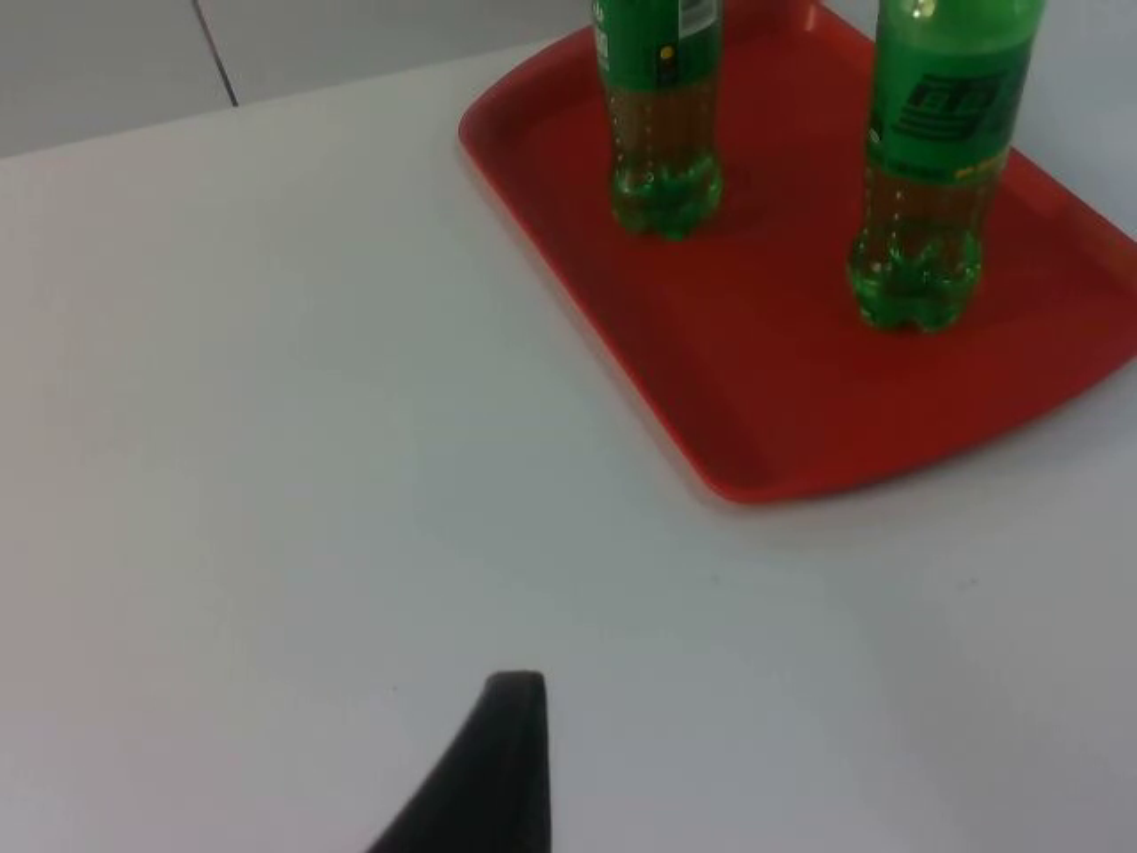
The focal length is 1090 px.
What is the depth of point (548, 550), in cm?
47.5
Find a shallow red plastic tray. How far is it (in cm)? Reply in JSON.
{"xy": [787, 400], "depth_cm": 51.2}
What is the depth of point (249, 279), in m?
0.604
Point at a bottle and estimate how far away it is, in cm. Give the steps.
Pixel: (953, 57)
Endpoints: (867, 153), (1001, 168)
Apparent size = √((1001 - 867)² + (168 - 153)²) = 135 px
Physical size ≈ 5.5 cm
Distance = focal length × physical size / apparent size = 1090 × 5.5 / 135 = 44.4 cm
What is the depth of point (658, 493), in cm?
48.9
